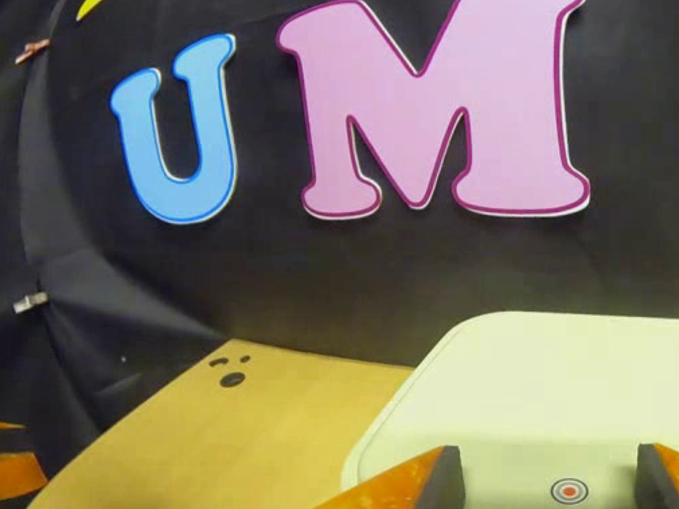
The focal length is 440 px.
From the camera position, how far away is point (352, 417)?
1.976 ft

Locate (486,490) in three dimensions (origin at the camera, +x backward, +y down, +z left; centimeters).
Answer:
(-13.7, 10.4, -4.6)

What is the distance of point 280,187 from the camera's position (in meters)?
0.579

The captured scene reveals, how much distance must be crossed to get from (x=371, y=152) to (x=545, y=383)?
360 millimetres

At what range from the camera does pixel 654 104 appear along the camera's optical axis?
0.954 feet

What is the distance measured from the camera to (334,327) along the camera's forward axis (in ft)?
2.236

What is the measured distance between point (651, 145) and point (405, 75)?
26.3 centimetres

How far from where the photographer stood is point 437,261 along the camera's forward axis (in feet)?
1.669

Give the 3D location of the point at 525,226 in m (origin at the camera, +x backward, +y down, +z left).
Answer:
(-0.422, -0.035, -0.194)

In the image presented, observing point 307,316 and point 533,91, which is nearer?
point 533,91

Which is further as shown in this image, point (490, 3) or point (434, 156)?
point (434, 156)

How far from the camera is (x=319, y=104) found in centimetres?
48.9

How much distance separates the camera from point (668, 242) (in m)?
0.338

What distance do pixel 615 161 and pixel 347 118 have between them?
0.973 ft

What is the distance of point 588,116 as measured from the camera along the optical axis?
1.093ft

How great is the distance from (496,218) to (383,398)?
0.366 metres

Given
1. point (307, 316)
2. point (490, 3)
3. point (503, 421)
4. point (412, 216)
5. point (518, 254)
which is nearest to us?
point (503, 421)

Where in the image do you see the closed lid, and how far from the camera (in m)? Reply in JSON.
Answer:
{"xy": [600, 383], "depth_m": 0.179}
